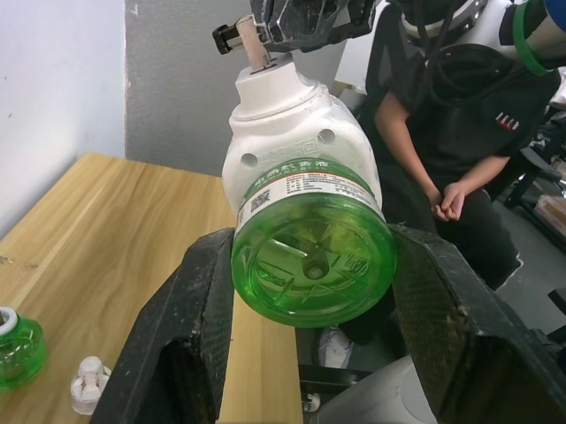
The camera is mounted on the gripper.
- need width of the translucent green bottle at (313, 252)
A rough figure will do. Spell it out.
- forty millimetres
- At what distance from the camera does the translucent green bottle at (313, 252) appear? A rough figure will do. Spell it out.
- ninety millimetres
